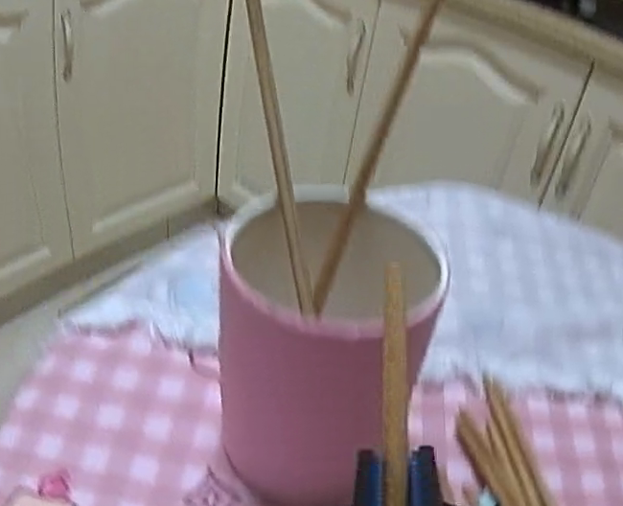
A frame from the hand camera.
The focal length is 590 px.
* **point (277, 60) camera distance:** 1.227 m
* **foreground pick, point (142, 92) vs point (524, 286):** point (524, 286)
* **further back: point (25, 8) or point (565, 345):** point (25, 8)
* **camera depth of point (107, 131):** 1.204 m
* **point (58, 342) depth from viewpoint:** 0.298 m
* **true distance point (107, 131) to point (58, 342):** 1.004 m
